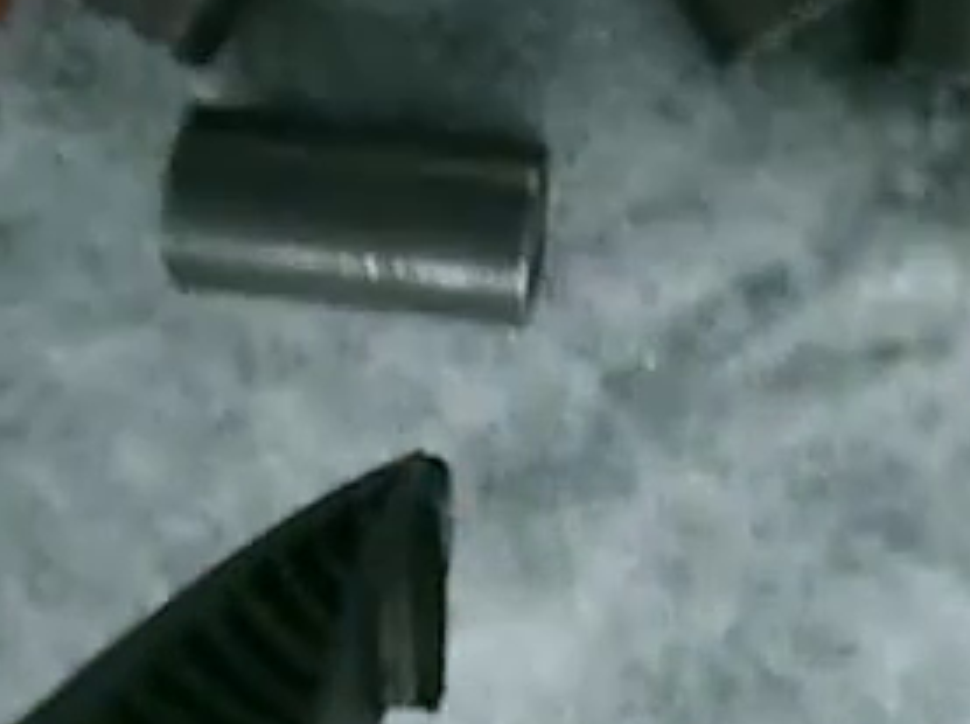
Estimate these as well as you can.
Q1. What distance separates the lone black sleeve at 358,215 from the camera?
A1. I'd estimate 14.3 centimetres.

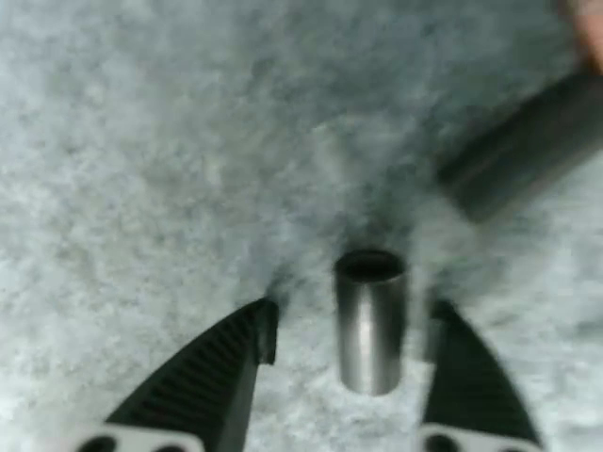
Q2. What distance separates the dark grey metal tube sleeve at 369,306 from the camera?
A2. I'd estimate 10.8 centimetres.

